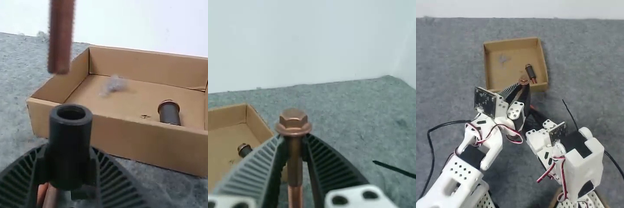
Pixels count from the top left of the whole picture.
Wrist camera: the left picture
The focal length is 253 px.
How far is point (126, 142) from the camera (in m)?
0.20
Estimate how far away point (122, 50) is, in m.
0.32
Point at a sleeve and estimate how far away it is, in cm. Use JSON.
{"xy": [70, 141], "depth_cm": 10.7}
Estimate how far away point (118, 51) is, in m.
0.32
